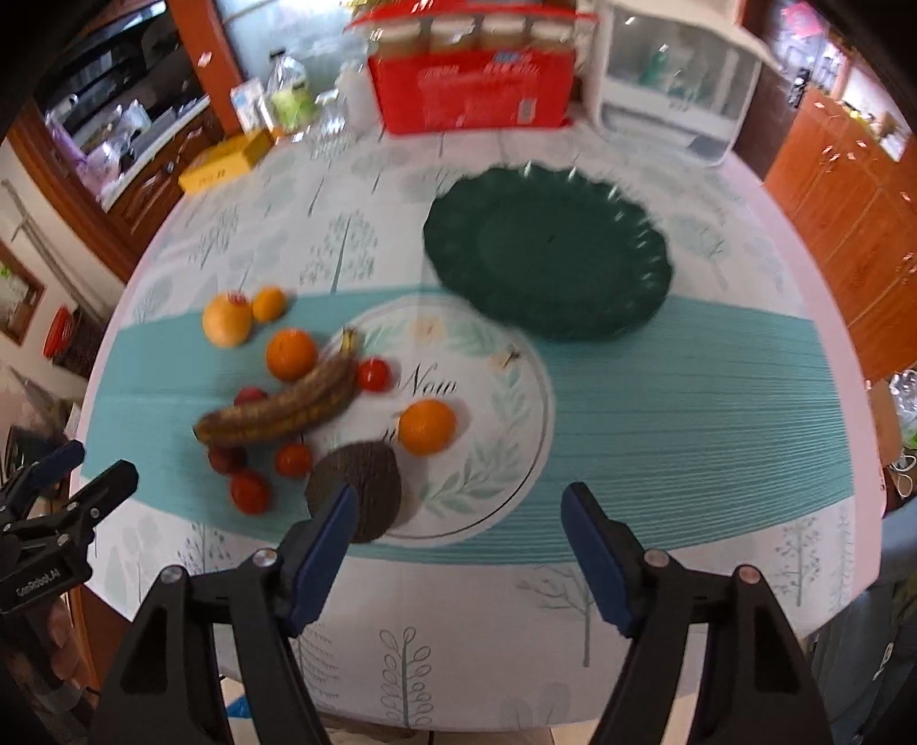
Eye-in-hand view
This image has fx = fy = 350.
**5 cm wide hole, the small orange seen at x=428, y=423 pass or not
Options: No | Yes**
Yes

